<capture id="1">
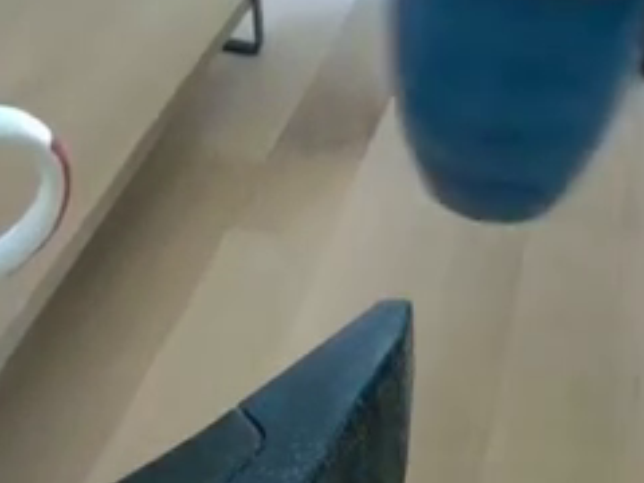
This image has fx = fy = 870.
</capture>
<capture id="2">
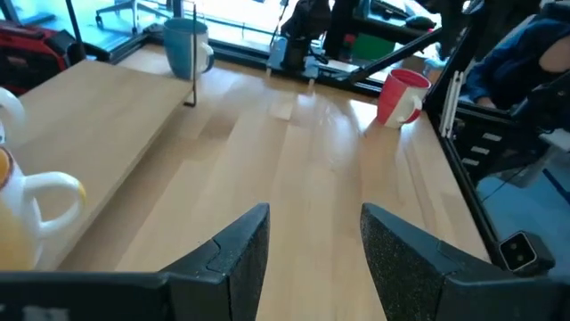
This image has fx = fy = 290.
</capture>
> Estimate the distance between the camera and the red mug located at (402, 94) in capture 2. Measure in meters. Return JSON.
{"estimate_m": 0.564}
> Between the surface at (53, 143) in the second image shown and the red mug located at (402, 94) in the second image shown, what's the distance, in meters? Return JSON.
{"estimate_m": 0.566}
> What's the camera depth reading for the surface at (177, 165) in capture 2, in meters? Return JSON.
{"estimate_m": 0.429}
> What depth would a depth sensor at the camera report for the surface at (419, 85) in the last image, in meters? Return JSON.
{"estimate_m": 0.595}
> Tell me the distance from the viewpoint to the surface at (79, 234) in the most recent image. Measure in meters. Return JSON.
{"estimate_m": 0.283}
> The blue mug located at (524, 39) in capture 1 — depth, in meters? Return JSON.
{"estimate_m": 0.251}
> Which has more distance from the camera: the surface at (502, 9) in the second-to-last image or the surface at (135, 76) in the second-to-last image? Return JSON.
{"estimate": "surface at (135, 76) in the second-to-last image"}
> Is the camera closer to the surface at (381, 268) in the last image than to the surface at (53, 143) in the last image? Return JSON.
{"estimate": true}
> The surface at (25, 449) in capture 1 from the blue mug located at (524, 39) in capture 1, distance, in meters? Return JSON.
{"estimate_m": 0.238}
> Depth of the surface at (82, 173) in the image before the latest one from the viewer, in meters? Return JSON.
{"estimate_m": 0.390}
